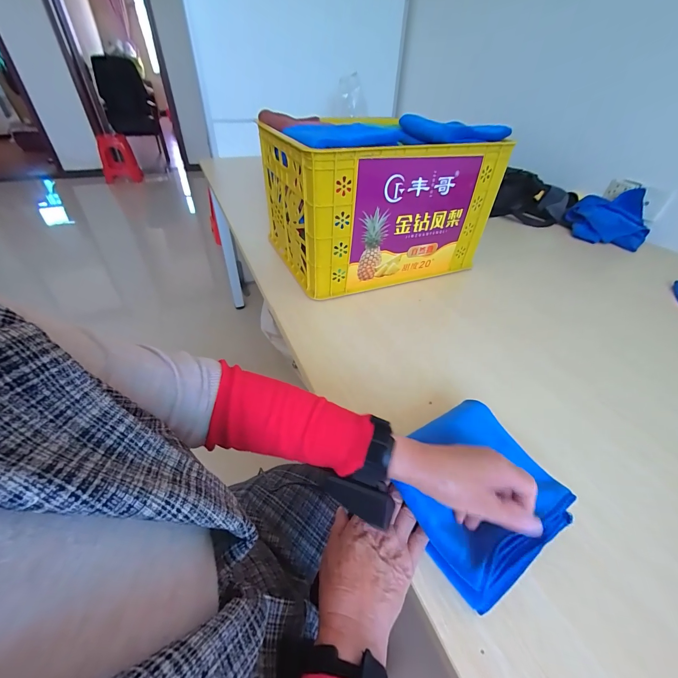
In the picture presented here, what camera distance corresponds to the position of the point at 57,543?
141 mm

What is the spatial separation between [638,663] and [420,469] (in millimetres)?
254

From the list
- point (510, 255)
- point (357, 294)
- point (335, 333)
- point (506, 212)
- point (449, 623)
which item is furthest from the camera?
point (506, 212)

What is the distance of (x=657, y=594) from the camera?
0.315 meters

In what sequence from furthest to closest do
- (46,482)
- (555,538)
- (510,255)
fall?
(510,255), (555,538), (46,482)

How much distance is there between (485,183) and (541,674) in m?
0.808

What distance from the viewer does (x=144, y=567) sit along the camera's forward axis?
16.5 centimetres

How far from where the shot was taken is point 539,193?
1.337m

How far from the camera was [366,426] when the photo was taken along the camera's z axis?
310mm

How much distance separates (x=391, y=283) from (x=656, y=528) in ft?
1.951

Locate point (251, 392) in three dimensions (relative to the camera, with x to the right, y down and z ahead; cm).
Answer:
(-9.1, 5.6, 32.8)

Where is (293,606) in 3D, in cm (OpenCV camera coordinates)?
(-4.3, 25.3, 29.8)

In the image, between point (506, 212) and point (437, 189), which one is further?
point (506, 212)

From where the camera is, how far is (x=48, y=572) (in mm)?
134

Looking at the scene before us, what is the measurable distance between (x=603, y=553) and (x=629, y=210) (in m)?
1.350

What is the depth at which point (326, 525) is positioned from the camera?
1.552 ft

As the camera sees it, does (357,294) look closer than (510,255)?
Yes

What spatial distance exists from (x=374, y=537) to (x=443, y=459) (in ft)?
0.354

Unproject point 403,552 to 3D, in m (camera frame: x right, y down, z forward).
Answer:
(0.063, 0.208, 0.308)

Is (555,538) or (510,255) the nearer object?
(555,538)

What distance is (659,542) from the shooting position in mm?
356

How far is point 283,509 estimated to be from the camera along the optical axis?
456 millimetres

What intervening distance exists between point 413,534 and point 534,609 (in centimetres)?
12.2
